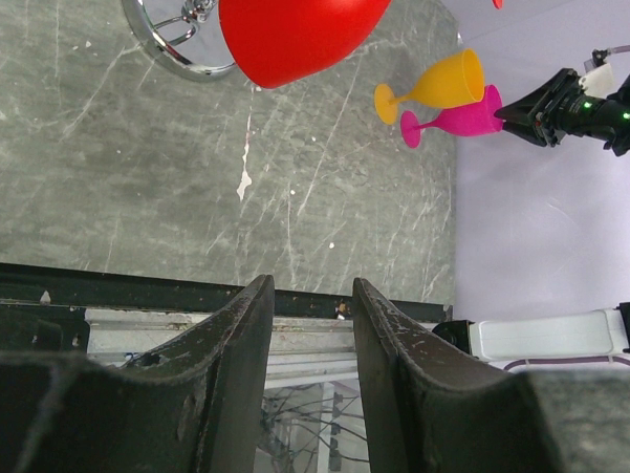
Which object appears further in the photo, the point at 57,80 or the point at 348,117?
the point at 348,117

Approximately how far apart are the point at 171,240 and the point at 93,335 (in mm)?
116

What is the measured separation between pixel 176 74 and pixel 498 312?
0.781 metres

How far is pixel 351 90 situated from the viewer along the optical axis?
2.212 feet

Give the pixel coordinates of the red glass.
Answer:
[296,21]

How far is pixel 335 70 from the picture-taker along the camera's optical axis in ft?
2.132

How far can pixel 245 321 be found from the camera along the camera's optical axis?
0.327ft

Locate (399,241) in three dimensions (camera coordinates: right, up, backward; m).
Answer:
(0.157, -0.010, -0.758)

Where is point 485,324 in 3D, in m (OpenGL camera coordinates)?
(0.251, -0.129, -0.599)

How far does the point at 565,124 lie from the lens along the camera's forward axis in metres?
0.621

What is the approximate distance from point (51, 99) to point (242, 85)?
22.0cm

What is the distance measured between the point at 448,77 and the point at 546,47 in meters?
0.457

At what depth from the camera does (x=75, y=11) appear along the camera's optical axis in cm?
37.4

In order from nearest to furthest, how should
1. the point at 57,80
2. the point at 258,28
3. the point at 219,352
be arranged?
1. the point at 219,352
2. the point at 258,28
3. the point at 57,80

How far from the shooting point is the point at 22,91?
34.1cm

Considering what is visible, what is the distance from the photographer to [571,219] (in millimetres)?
815

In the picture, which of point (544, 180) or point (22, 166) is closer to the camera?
point (22, 166)

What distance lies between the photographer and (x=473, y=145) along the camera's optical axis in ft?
3.223
